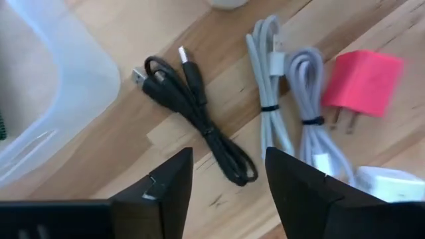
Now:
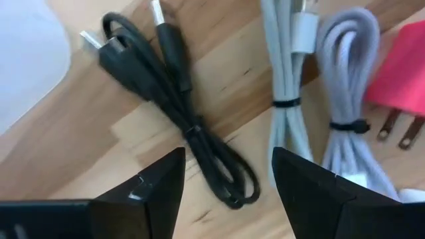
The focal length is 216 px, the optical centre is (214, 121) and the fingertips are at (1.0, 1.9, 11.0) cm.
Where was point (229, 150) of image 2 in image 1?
[235, 145]
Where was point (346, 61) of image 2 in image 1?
[305, 79]
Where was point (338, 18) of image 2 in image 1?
[296, 54]
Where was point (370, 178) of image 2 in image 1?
[332, 157]
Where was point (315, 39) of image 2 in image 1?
[284, 67]
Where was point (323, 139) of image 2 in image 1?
[297, 131]
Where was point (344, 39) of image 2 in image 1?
[301, 66]
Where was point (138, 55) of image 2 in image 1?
[173, 81]
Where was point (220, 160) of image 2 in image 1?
[228, 152]
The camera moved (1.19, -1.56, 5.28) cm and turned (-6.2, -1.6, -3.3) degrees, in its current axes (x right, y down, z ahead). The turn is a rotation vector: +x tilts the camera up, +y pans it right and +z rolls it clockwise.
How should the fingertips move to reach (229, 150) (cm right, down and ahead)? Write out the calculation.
Match in image 1: (235, 145)
Lens distortion: small
Corrected for the turn = (235, 145) rotated by (6.2, 1.6, 3.3) degrees = (240, 123)
Disparity in y = 123 - 150 = -27 px
Pixels from centre = 123 - 121 = 2 px
Depth = (focal length * move down - pixels from centre * move ahead) / disparity = (216 * (-1.56) - 2 * 5.28) / (-27) = (-336.96 - 10.56) / (-27) = -347.52 / (-27) = 12.9 cm
Right of the camera = (x - centre x) * depth / focal length = (229 - 214) * 12.9 / 216 = 0.9 cm
Down from the camera = (y - centre y) * depth / focal length = (150 - 121) * 12.9 / 216 = 1.7 cm
From the fingertips = (right, down, depth) - fingertips = (0.9, 1.7, 12.9) - (1.0, 1.9, 11.0) = (-0.1, -0.2, 1.9) cm
Between the fingers? no
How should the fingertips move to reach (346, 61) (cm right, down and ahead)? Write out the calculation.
Match in image 1: (305, 79)
Lens distortion: small
Corrected for the turn = (305, 79) rotated by (6.2, 1.6, 3.3) degrees = (318, 59)
Disparity in x = 318 - 346 = -28 px
Pixels from centre = 318 - 214 = 104 px
Depth = (focal length * move right - pixels from centre * move ahead) / disparity = (216 * 1.19 - 104 * 5.28) / (-28) = (257.04 - 549.12) / (-28) = -292.08 / (-28) = 10.4 cm
Right of the camera = (x - centre x) * depth / focal length = (346 - 214) * 10.4 / 216 = 6.4 cm
Down from the camera = (y - centre y) * depth / focal length = (61 - 121) * 10.4 / 216 = -2.9 cm
From the fingertips = (right, down, depth) - fingertips = (6.4, -2.9, 10.4) - (1.0, 1.9, 11.0) = (5.4, -4.8, -0.6) cm
Between the fingers? no
